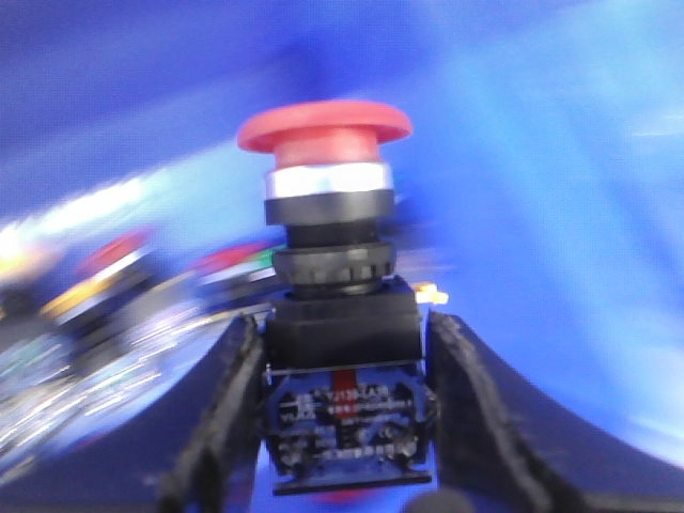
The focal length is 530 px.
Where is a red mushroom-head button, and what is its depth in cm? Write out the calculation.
Pixel: (340, 130)
Edges: (237, 139), (411, 126)
Size in the image = √((411 - 237)² + (139 - 126)²) = 174 px
Real size ≈ 3.6 cm
Distance = focal length · real size / size in the image = 530 · 3.6 / 174 = 11.0 cm
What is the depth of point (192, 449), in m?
0.07
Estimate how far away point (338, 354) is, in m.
0.09
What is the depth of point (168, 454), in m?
0.06
